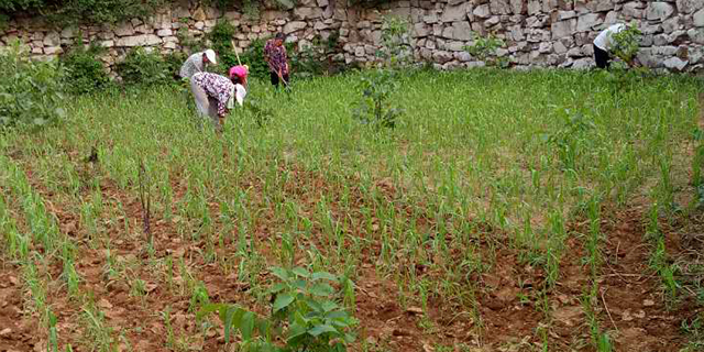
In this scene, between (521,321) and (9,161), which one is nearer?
(521,321)

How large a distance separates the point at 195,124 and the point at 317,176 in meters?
2.74

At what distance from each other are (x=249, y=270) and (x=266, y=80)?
10256 mm

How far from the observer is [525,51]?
1334cm

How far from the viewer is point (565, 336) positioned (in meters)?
3.58

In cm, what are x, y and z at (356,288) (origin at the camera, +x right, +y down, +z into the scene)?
(3, 65, 406)

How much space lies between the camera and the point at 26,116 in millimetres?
8281

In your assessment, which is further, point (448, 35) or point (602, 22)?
point (448, 35)

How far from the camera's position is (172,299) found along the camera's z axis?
405 centimetres

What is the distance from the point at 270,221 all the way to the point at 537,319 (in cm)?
205

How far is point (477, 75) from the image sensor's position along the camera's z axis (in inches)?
488

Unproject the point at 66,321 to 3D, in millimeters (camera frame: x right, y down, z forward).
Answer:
(-1539, 786, 3807)

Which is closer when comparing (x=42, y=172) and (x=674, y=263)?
(x=674, y=263)

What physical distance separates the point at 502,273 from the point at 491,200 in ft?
3.02

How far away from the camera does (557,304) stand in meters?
3.86

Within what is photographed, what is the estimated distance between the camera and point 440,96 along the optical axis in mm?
10000

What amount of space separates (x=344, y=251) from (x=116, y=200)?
2221 mm

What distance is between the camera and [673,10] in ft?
36.1

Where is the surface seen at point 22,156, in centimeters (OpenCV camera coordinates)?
(-336, -20, 720)

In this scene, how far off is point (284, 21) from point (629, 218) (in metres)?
11.7

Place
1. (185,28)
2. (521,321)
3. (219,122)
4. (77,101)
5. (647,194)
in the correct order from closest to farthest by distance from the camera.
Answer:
(521,321)
(647,194)
(219,122)
(77,101)
(185,28)

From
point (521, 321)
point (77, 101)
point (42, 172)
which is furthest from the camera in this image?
point (77, 101)

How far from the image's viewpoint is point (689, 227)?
445 centimetres
